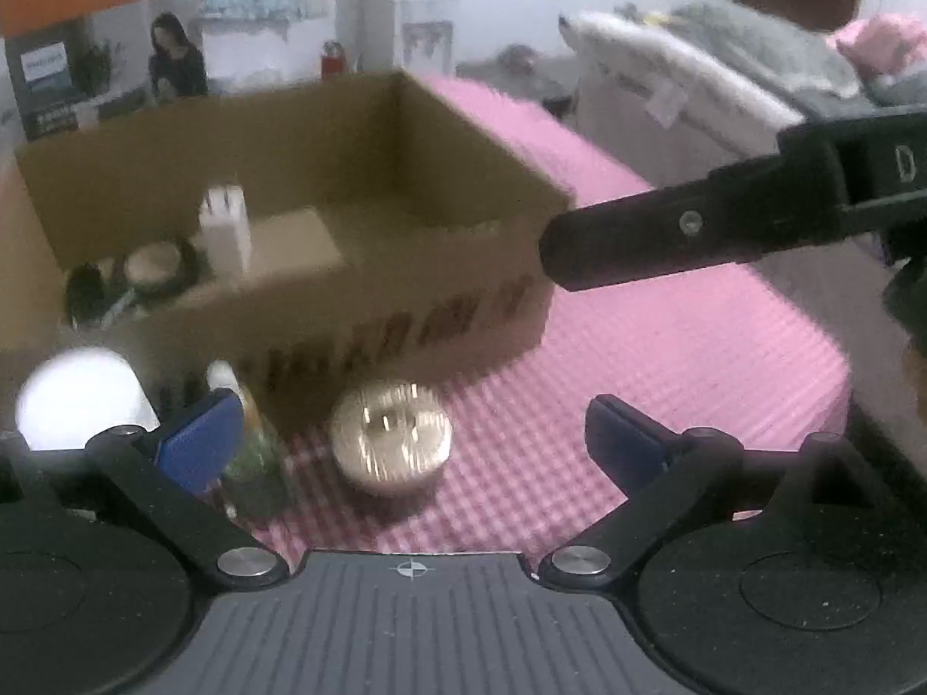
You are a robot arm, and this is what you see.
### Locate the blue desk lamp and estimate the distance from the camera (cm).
This image doesn't seem to have a blue desk lamp in it.

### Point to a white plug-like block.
(225,222)

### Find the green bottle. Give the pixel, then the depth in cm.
(255,463), 23 centimetres

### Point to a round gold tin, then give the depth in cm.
(391,437), 25 centimetres

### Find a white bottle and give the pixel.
(78,399)

